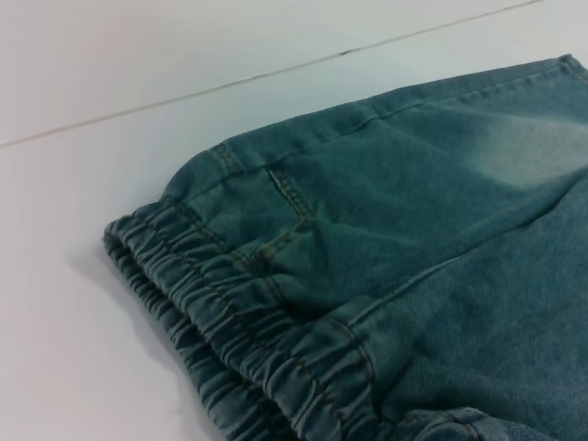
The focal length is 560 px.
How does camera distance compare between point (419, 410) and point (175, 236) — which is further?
point (175, 236)

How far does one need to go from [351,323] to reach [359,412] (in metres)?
0.042

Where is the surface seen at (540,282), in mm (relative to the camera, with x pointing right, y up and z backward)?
(134, -32, -300)

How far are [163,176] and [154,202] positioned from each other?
0.055 meters

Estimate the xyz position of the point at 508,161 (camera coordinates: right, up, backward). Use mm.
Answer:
(161, 45, -412)

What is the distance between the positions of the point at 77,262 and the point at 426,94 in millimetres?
308

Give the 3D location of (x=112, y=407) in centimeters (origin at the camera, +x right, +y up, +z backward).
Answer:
(-7.3, -7.7, -23.4)

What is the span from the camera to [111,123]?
1.298 ft

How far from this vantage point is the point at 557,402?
25.2 centimetres

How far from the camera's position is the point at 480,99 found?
1.561 feet

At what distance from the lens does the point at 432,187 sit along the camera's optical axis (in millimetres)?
372

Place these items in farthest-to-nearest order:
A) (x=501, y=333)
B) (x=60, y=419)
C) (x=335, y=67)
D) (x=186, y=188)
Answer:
(x=335, y=67) → (x=186, y=188) → (x=501, y=333) → (x=60, y=419)

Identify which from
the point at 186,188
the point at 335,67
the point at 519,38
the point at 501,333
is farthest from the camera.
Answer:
the point at 519,38

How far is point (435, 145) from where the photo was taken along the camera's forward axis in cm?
41.5

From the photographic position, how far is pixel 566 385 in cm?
26.0

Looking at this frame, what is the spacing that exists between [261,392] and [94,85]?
0.980 ft

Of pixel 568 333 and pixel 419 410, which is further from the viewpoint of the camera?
pixel 568 333

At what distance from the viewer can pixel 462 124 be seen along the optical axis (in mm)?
442

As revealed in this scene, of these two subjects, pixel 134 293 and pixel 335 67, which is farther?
pixel 335 67

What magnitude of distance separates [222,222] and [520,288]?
0.530 feet

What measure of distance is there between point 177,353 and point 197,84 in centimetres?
26.6

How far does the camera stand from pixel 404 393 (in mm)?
244

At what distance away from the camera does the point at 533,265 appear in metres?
0.307
